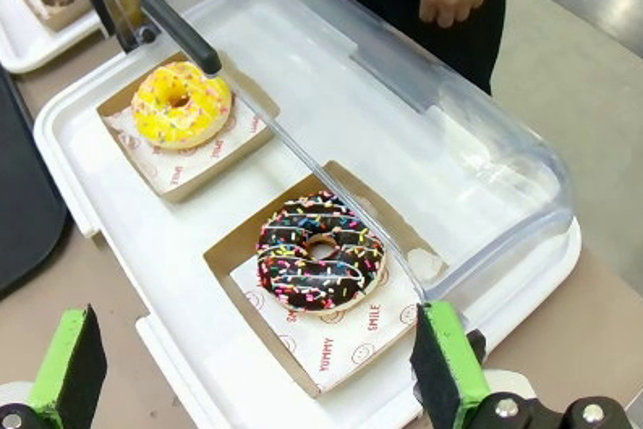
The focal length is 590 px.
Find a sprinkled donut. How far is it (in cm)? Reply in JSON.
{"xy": [329, 284], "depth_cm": 39.8}
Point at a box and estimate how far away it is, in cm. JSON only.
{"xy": [174, 174], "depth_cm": 51.0}
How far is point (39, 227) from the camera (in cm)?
52.6
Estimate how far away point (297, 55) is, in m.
0.556
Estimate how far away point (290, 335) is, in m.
0.406
